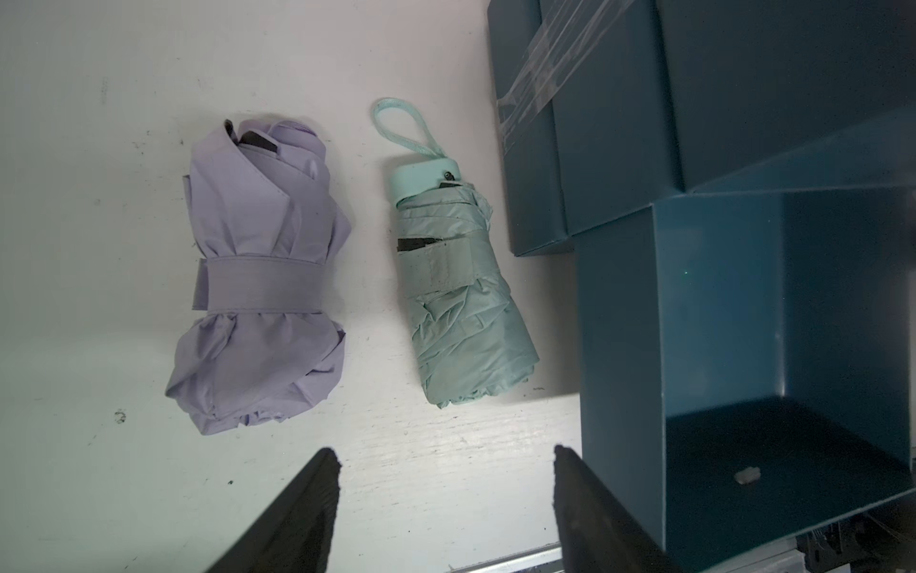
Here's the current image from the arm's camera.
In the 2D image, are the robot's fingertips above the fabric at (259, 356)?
No.

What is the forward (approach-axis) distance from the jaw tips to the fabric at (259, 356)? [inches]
In the pointing direction, the distance still to close between the jaws and the fabric at (259, 356) is 3.0 inches.

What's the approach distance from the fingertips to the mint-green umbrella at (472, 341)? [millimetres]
In the pointing direction, the distance still to close between the jaws and the mint-green umbrella at (472, 341) is 107 millimetres.

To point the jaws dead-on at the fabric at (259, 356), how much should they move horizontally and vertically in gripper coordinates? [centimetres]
The sideways and vertical offset from the gripper's axis to the fabric at (259, 356) is 10.4 centimetres left and 2.3 centimetres down.

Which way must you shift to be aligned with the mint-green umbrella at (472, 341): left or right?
To line up with the mint-green umbrella at (472, 341), the gripper must shift right.

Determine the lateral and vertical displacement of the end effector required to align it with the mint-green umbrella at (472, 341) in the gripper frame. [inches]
To line the gripper up with the mint-green umbrella at (472, 341) in its own frame, it should move 0.5 inches right and 1.5 inches down.

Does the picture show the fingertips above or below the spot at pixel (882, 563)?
In the picture, the fingertips are above the spot at pixel (882, 563).

